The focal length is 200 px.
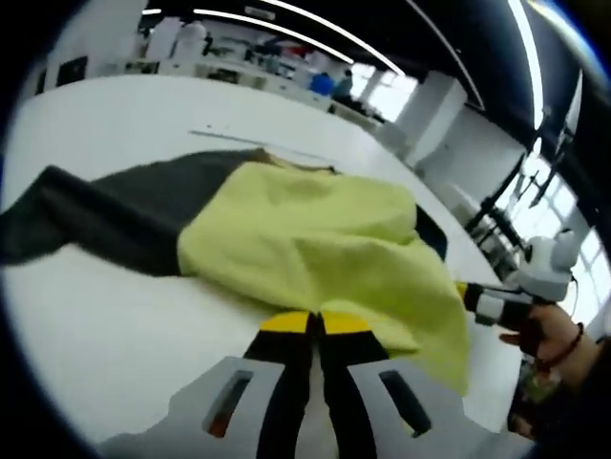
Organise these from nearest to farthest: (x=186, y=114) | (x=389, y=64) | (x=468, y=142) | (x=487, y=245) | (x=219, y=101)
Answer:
(x=186, y=114) < (x=219, y=101) < (x=487, y=245) < (x=468, y=142) < (x=389, y=64)

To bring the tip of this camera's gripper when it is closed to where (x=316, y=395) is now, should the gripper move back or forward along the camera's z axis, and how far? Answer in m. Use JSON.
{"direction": "back", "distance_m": 0.039}

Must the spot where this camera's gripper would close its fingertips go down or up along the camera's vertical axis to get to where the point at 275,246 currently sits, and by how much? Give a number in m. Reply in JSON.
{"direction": "up", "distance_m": 0.037}

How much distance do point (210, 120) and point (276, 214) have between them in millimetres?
261

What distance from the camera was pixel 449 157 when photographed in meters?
3.631

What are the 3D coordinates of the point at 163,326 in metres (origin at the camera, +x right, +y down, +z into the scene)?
(-0.083, 0.057, 0.079)

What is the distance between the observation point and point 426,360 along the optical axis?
109mm

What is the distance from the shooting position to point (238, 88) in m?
0.604

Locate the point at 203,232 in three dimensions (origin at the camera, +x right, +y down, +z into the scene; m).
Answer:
(-0.070, 0.005, 0.118)

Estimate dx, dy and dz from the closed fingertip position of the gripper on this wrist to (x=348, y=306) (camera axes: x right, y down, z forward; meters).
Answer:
(0.026, 0.003, 0.000)

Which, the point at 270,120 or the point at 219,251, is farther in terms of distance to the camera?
the point at 270,120

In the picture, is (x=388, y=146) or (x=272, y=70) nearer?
(x=388, y=146)

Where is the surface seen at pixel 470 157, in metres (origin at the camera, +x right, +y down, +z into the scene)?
(3.370, -1.439, 3.217)

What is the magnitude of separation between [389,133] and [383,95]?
11.444 ft

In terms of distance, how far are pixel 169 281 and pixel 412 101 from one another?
16.205ft

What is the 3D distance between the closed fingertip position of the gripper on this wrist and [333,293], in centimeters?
1.7

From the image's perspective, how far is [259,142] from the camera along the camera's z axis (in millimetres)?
298

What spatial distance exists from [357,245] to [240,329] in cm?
9.0

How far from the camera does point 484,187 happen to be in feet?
9.766

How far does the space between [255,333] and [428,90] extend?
4.892 meters

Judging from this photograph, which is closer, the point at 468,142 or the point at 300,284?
the point at 300,284

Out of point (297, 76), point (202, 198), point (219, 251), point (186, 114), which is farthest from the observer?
point (297, 76)

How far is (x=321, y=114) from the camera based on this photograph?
77.5 cm

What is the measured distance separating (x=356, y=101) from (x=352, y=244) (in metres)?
2.737

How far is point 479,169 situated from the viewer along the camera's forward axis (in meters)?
3.058

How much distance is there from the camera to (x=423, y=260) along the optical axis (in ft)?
0.446

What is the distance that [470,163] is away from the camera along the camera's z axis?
3.233m
